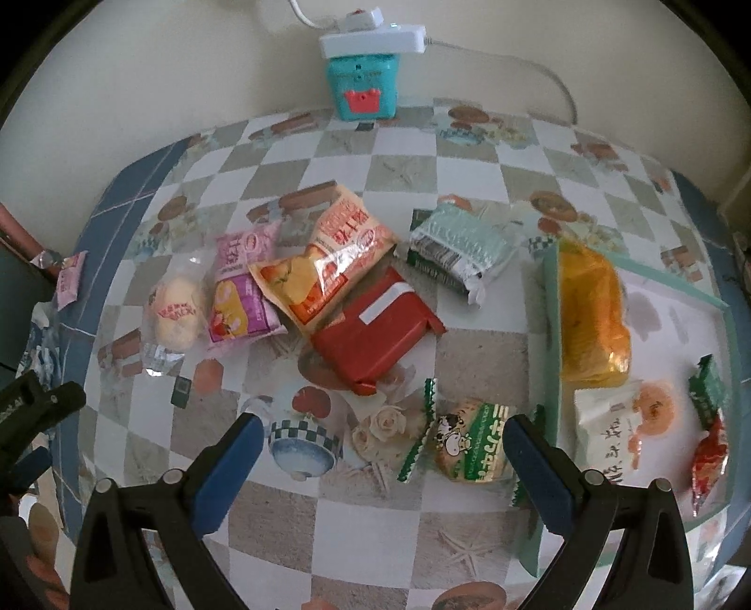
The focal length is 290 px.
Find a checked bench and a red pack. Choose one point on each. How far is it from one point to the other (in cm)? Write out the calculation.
Checked bench: at (357, 516), depth: about 15.6 cm
Red pack: at (375, 328), depth: about 17.0 cm
Offset across the image: about 11.9 cm
Depth offset = 17.0 - 15.6 = 1.4 cm
Total distance = sqrt(offset across the image^2 + depth offset^2) = sqrt(11.9^2 + 1.4^2) = 12.0 cm
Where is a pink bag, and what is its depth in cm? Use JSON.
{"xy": [239, 290], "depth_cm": 17.5}
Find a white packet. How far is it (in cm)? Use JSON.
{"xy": [610, 437], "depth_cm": 13.1}
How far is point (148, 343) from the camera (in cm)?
17.0
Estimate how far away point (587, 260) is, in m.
0.160
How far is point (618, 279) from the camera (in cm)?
14.5
